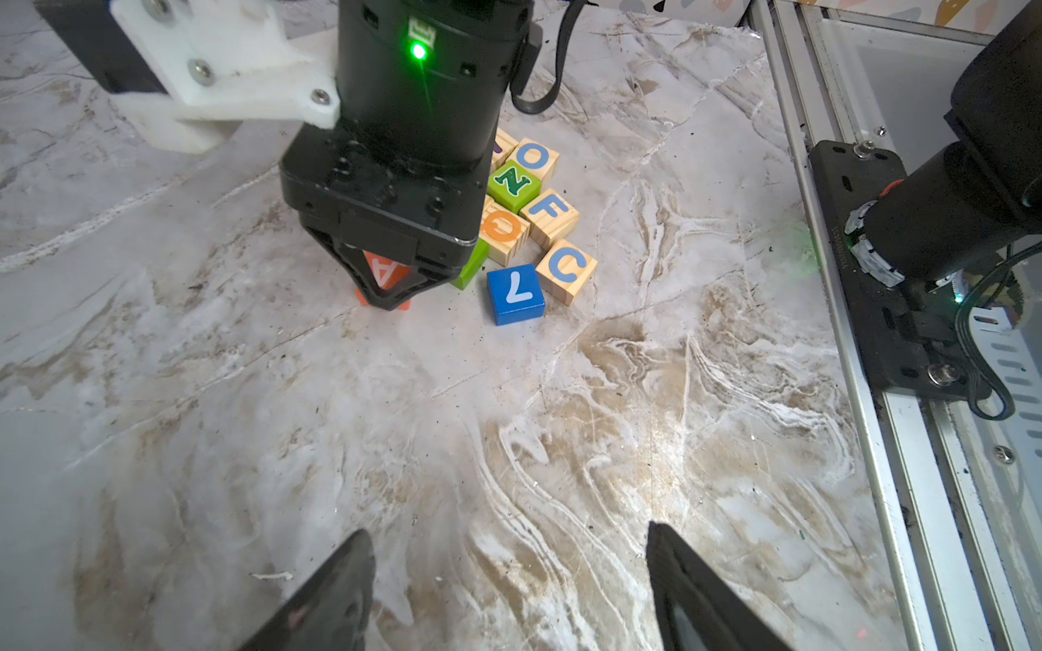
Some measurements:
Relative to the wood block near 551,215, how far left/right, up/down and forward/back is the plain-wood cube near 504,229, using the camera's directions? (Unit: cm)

left: 3, down: 1, back: 1

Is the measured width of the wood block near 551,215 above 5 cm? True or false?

False

